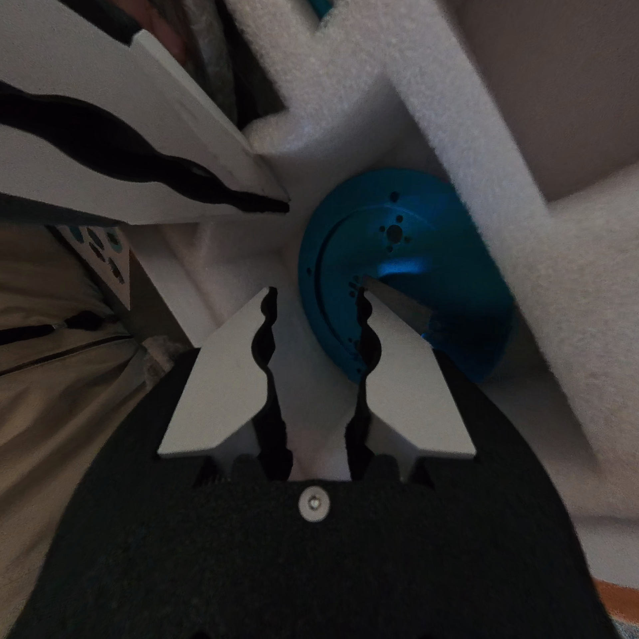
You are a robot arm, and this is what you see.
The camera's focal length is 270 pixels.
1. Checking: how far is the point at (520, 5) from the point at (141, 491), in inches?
roughly 6.8 inches
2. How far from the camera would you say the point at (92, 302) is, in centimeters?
roughly 44.3 centimeters
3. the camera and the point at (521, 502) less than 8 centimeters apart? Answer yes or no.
yes
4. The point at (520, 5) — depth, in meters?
roughly 0.086 meters
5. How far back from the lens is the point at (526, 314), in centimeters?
roughly 6.9 centimeters
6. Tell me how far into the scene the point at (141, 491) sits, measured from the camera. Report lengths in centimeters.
roughly 5.5 centimeters
